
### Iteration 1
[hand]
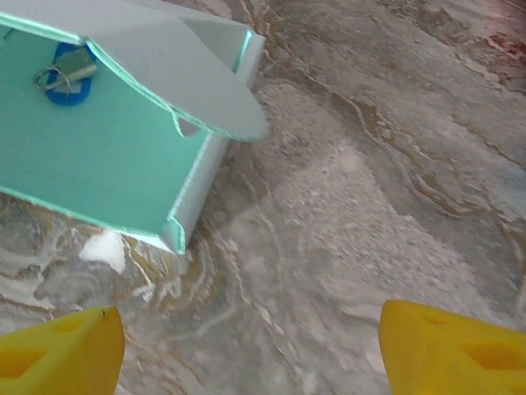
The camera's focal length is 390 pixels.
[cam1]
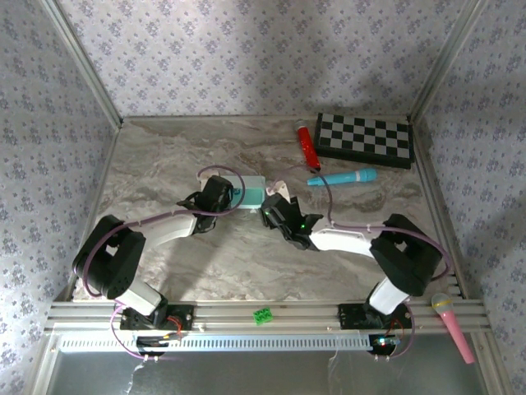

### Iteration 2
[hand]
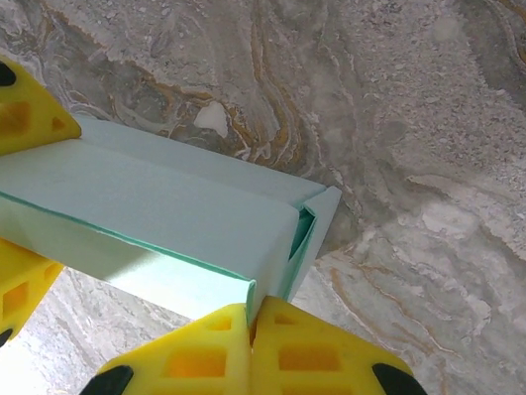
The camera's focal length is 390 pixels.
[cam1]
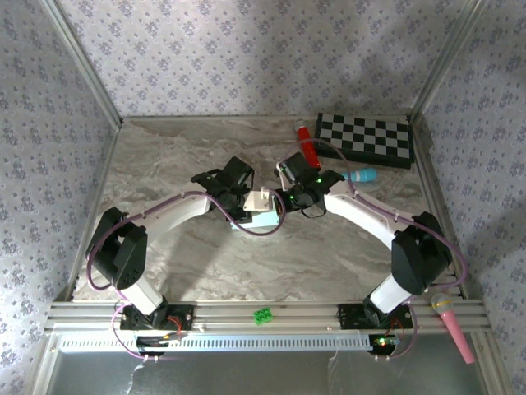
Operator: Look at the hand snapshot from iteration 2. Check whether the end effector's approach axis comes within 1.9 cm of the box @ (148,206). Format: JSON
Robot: {"result": false}
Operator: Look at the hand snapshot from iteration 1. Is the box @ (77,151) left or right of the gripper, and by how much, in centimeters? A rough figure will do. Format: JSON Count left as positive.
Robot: {"left_cm": 9}
